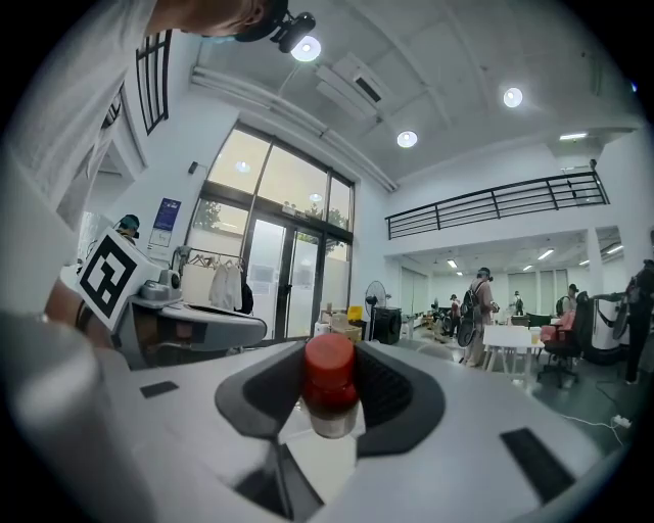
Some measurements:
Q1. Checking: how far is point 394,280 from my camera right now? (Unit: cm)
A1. about 491.3 cm

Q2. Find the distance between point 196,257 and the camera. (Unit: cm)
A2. about 177.4 cm

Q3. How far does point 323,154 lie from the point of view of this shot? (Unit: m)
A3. about 3.448 m

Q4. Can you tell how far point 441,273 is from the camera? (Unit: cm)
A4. about 617.3 cm

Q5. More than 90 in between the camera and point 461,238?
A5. yep

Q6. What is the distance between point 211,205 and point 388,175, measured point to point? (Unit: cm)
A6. about 521.2 cm

